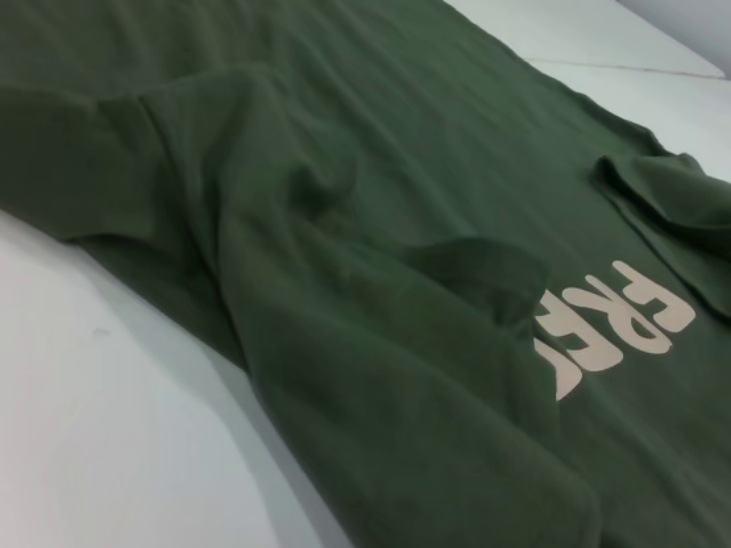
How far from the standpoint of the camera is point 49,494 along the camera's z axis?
0.193 m

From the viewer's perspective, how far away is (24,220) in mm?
268

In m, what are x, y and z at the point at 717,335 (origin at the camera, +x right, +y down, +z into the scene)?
(0.168, 0.029, 0.392)

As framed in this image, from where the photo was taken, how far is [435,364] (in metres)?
0.264

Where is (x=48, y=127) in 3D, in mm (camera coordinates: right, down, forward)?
(-103, -48, 261)

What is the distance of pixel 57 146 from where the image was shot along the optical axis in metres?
0.260

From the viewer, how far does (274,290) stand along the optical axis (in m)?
0.252

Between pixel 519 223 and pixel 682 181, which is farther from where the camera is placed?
pixel 682 181

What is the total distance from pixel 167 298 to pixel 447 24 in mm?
455

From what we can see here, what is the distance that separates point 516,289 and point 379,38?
29.7cm

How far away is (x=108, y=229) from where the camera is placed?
0.256 m

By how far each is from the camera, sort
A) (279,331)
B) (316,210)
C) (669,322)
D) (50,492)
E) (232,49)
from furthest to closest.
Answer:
1. (232,49)
2. (669,322)
3. (316,210)
4. (279,331)
5. (50,492)

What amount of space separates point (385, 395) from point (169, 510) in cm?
6.4

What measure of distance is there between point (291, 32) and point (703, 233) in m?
0.271

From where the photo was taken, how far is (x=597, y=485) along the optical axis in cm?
26.9

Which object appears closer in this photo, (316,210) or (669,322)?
(316,210)

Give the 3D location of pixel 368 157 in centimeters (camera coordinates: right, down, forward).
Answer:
(0.1, -5.8, 40.1)

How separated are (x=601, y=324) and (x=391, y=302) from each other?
0.126 m

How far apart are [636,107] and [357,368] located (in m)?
0.521

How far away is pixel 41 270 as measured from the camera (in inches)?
10.00

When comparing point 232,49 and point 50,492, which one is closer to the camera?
point 50,492

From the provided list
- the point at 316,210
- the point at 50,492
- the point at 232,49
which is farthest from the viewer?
the point at 232,49

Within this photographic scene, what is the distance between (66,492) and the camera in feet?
0.642
